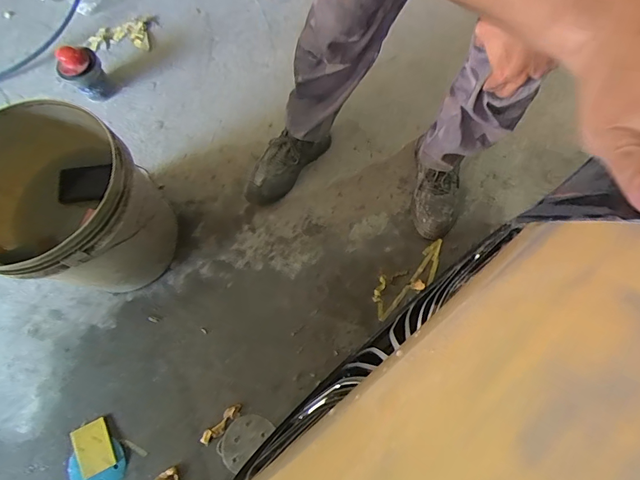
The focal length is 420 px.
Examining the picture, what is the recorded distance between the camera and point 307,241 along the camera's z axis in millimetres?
980

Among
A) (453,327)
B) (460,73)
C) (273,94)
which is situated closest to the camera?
(453,327)

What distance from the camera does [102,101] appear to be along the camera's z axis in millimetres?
1084

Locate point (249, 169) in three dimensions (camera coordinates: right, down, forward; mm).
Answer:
(-172, -174, 1018)

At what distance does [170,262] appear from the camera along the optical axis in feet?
3.109

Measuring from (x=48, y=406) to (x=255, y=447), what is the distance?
0.453m

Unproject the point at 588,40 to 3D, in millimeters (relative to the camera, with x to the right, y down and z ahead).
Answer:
(144, -107, 225)

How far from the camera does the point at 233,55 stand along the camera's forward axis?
3.692 ft

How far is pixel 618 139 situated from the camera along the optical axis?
0.632 feet

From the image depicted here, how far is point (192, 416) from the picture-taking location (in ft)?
2.875

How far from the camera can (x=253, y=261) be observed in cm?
97.5

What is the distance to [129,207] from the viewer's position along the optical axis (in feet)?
2.309

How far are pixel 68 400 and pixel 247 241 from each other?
51.1 centimetres

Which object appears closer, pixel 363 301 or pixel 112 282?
pixel 112 282

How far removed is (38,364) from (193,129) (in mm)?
650

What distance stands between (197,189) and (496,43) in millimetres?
720

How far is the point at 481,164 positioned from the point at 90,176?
0.879 meters

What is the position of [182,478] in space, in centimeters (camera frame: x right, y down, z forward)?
(-28.3, 49.0, 85.0)

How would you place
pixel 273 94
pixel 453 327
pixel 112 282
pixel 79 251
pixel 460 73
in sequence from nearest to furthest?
pixel 453 327 → pixel 79 251 → pixel 460 73 → pixel 112 282 → pixel 273 94

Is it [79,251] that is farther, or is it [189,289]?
[189,289]

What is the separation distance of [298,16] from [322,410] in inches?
39.99

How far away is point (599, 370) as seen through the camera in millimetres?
128

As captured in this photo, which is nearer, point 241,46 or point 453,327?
point 453,327
